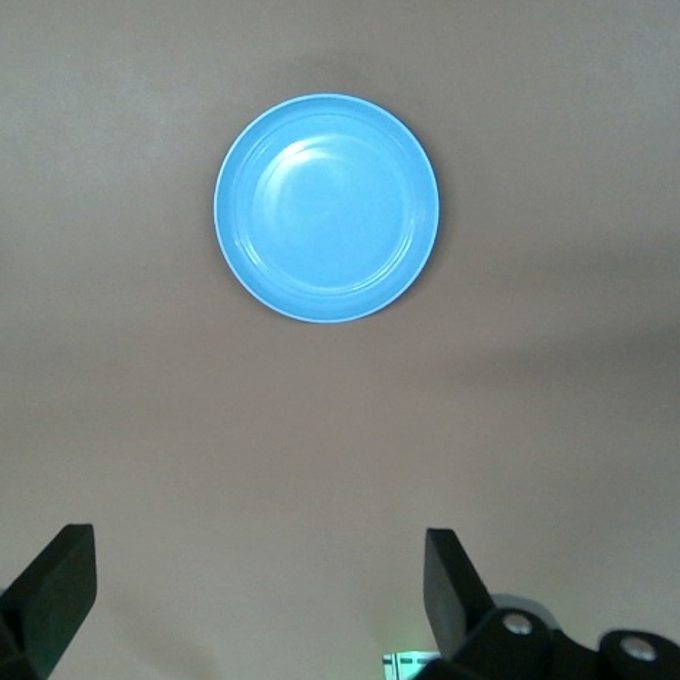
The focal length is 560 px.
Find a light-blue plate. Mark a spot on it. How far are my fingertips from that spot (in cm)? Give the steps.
Where the fingertips would meet: pixel (264, 538), depth ≈ 16.4 cm
Light-blue plate: pixel (329, 196), depth ≈ 50.4 cm
Ahead = object depth − fingertip depth = 50.4 − 16.4 = 34.0 cm
Right of the fingertips ≈ 3.6 cm
Down from the fingertips ≈ -18.5 cm
Total distance = √(ahead² + right² + down²) = √(34.0² + 3.6² + (-18.5)²) = 38.9 cm
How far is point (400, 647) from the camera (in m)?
0.651
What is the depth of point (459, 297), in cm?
52.1
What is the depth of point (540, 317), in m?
0.516
